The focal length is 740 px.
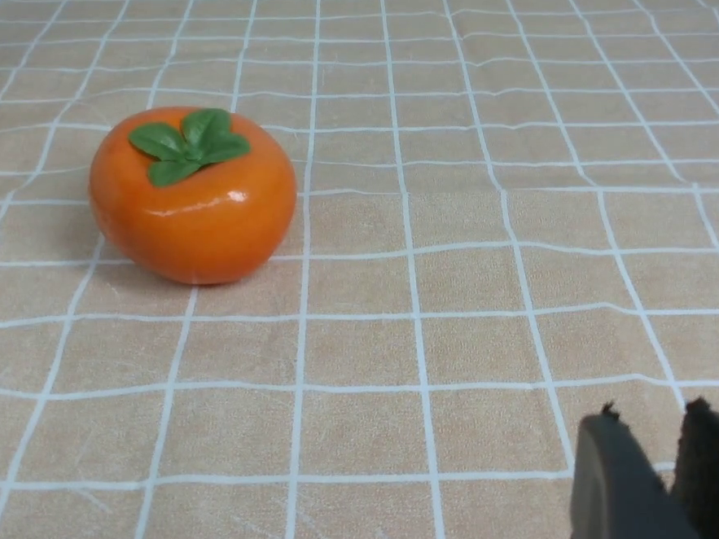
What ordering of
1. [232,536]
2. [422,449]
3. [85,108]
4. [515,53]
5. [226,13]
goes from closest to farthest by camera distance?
[232,536] < [422,449] < [85,108] < [515,53] < [226,13]

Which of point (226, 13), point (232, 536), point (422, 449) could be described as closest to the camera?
point (232, 536)

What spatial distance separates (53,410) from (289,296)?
10.3cm

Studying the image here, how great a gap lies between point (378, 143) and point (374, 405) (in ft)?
0.604

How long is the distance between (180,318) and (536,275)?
0.508 ft

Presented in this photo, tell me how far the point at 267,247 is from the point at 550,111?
0.694 feet

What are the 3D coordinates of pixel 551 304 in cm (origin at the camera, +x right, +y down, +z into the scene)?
(8.1, 1.5, 31.2)

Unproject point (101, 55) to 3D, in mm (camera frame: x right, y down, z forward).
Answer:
(-172, -142, 499)

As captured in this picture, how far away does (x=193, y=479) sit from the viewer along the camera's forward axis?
250 millimetres

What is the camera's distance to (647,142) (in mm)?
407

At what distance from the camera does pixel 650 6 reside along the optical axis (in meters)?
0.545

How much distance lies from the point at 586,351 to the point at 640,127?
0.184 metres

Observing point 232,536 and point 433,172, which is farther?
point 433,172

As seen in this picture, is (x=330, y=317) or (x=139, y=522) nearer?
(x=139, y=522)

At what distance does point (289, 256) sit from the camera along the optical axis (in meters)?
0.338

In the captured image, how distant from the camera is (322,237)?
34.8 centimetres

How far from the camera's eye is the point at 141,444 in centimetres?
26.2

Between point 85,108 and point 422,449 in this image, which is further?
point 85,108

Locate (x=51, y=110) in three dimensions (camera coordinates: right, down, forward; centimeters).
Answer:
(-18.3, -9.4, 44.4)

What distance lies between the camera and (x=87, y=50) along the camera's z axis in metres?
0.506

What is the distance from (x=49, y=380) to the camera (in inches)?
11.24

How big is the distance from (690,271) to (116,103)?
33.1cm

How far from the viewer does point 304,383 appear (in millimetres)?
282
